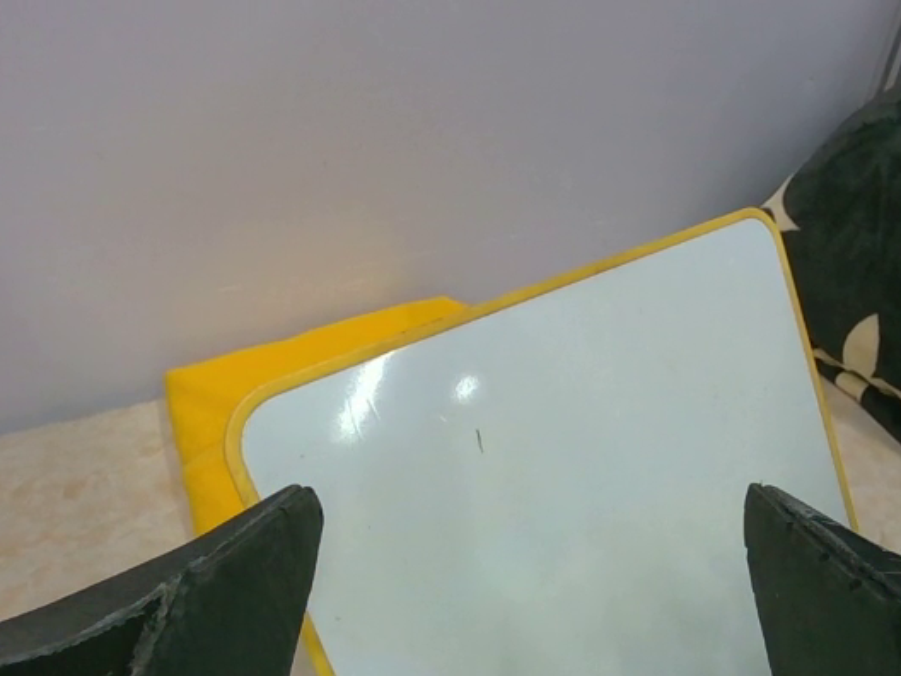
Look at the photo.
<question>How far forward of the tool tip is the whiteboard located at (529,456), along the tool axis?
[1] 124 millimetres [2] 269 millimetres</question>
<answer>[1]</answer>
